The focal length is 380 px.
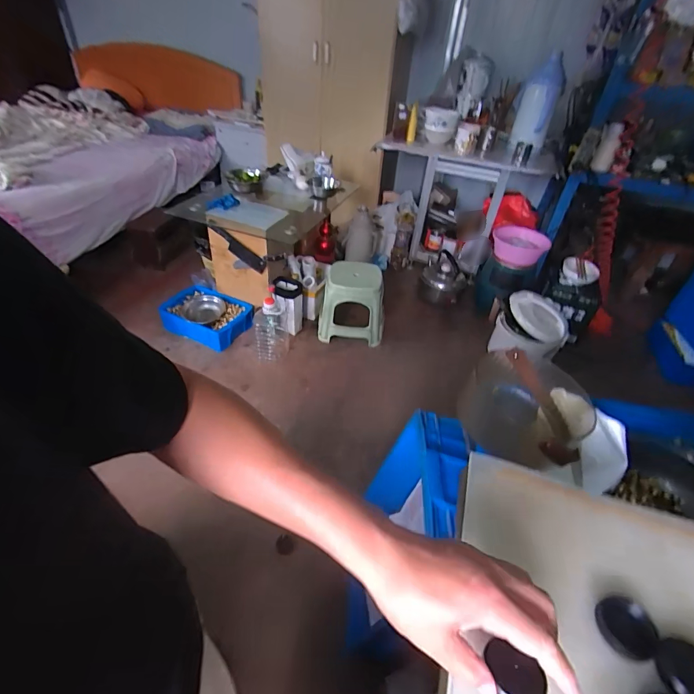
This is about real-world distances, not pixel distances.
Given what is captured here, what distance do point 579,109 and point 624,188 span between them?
417 millimetres

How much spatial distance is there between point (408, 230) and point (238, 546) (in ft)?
5.934

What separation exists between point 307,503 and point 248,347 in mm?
1474

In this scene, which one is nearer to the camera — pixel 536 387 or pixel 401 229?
pixel 536 387

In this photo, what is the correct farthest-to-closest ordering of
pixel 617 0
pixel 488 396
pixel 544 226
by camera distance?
1. pixel 544 226
2. pixel 617 0
3. pixel 488 396

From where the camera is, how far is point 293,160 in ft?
6.395

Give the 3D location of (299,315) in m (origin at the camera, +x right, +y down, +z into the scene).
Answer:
(-0.227, -0.152, 1.818)

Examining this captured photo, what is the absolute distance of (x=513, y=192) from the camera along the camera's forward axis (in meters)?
2.222

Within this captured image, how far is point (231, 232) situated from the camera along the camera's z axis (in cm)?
156.3

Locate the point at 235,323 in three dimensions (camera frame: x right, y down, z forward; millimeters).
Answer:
(-511, -113, 1754)

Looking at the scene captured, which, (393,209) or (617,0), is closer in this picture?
(617,0)

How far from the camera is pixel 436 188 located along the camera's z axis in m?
2.653

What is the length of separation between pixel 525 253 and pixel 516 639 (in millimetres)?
1883

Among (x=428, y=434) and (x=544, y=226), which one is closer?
(x=428, y=434)

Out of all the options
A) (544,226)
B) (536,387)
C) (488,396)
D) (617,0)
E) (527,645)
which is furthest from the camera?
(544,226)

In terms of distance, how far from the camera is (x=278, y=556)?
1064 millimetres

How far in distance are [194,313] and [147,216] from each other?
802 millimetres

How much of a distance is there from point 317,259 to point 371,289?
0.629 m

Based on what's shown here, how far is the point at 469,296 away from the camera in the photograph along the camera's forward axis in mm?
2006

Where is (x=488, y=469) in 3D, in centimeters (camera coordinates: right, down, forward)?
(16.3, 14.0, 45.0)

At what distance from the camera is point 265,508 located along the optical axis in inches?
13.50

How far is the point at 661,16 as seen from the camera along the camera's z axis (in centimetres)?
126.0

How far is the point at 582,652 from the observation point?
0.327 metres
